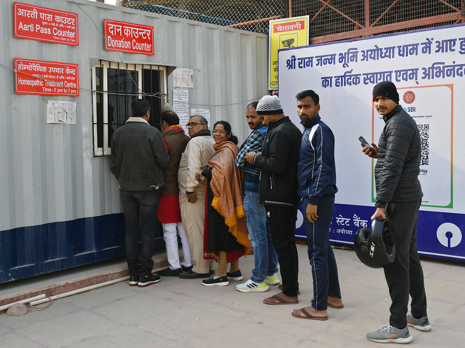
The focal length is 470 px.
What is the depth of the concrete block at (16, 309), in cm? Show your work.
Edges: (7, 309), (27, 309)
Real size ≈ 17.2 cm
Apparent size = 27 - 7 = 20 px
Distance = focal length × real size / apparent size = 470 × 17.2 / 20 = 404.2 cm
